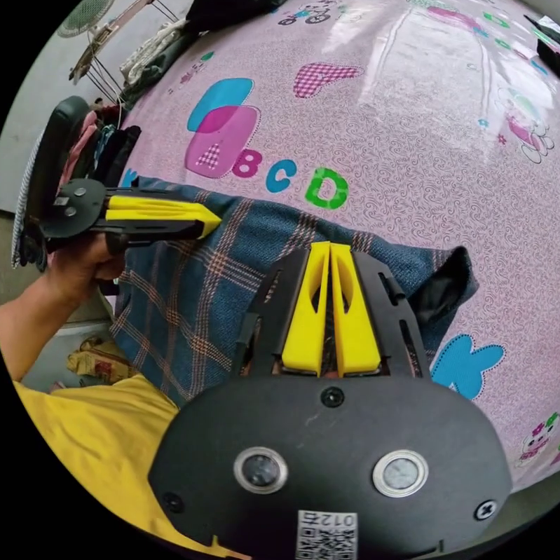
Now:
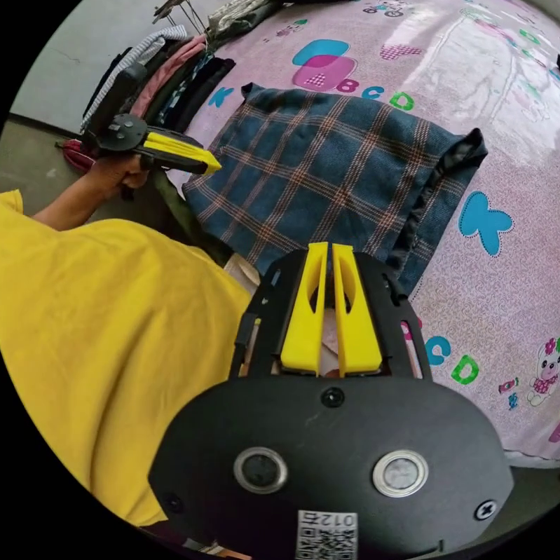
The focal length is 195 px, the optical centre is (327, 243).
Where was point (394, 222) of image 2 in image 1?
hidden
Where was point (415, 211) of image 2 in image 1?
hidden
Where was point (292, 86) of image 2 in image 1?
[183, 174]
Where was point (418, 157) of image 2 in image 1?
hidden
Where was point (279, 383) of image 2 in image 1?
on the gripper
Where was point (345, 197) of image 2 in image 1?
hidden
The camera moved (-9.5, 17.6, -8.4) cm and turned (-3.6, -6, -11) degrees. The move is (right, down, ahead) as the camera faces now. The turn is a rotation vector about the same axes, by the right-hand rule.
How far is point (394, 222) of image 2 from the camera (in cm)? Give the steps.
Same point in image 1: hidden, so can't triangulate
Estimated depth ≈ 23.6 cm
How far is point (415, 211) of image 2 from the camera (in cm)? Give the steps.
Same point in image 1: hidden, so can't triangulate
Estimated depth ≈ 23.2 cm
